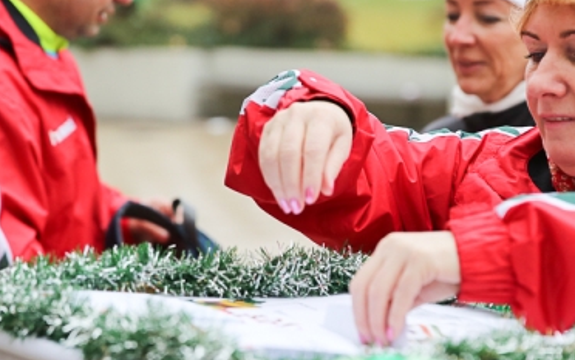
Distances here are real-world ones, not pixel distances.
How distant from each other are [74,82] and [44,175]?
30 centimetres

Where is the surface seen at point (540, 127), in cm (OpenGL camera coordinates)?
(37, 8, -185)

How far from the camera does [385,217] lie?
202cm

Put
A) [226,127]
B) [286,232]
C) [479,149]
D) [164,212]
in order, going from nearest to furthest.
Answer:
[479,149] → [164,212] → [286,232] → [226,127]

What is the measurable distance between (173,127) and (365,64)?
348cm

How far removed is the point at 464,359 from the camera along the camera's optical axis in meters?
1.39

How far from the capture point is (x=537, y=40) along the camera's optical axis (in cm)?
182

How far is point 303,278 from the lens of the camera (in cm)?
186

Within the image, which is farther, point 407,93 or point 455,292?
point 407,93

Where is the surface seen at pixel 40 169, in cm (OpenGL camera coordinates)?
(-62, 3, -321)

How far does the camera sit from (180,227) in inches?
135

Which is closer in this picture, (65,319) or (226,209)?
(65,319)

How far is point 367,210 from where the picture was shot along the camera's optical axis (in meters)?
1.99

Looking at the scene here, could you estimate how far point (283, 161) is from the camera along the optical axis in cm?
165

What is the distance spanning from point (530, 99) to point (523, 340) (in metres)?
0.50

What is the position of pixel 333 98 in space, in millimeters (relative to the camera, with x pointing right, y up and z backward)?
(66, 119, -1836)

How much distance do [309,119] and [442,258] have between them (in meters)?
0.33

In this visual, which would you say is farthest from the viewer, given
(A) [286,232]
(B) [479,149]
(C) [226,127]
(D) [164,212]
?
(C) [226,127]

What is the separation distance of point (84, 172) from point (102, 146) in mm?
12037

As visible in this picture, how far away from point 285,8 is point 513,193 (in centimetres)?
1864

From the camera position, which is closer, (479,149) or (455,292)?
(455,292)

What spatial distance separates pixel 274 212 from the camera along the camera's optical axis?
6.63ft

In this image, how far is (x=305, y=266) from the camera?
1.89m
